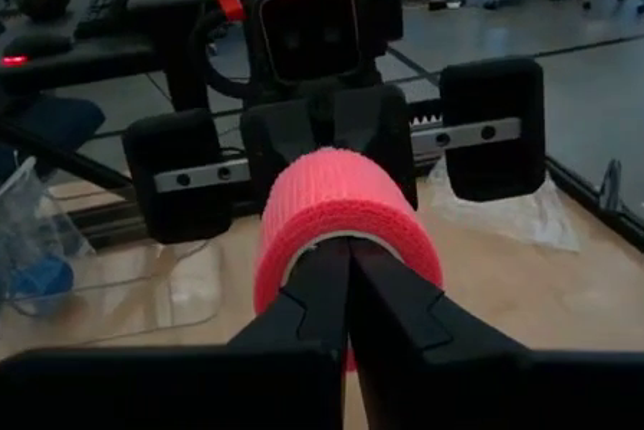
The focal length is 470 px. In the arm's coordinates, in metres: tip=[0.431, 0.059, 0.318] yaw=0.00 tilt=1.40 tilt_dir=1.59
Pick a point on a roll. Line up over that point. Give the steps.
Roll: at (344, 229)
Going straight down, the gripper lands at: (346, 253)
Error right in the picture ≈ 0.000 m
Error up in the picture ≈ 0.001 m
Picture right, in the arm's axes = (cos(yaw), sin(yaw)) = (cos(0.00), sin(0.00)) = (1.000, 0.000)
Picture up, in the arm's axes = (-sin(yaw), cos(yaw)) = (0.000, 1.000)
Move = error right × picture right + error up × picture up = 0.000 × (1.000, 0.000) + 0.001 × (0.000, 1.000) = (0.000, 0.001) m
Target = tip + move = (0.431, 0.059) + (0.000, 0.001) = (0.431, 0.060) m
Distance to move = √(0.000² + 0.001²) = 0.001 m
Lined up before moving (within 0.02 m)? 0.001 < 0.02, so yes
